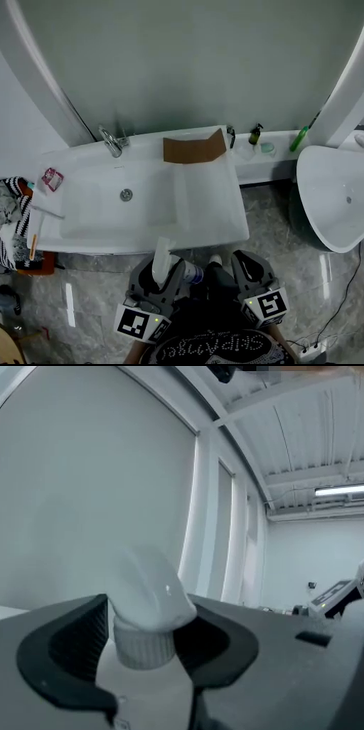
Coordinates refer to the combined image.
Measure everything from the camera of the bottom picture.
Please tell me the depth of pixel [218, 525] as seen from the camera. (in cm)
Around 191.0 centimeters.
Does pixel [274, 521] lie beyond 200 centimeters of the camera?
Yes.
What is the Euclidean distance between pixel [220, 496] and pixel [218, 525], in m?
Around 0.387 meters.
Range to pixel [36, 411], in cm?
Around 36.2 centimeters.
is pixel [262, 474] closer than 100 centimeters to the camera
No.
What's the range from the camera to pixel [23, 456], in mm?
Around 386 millimeters.
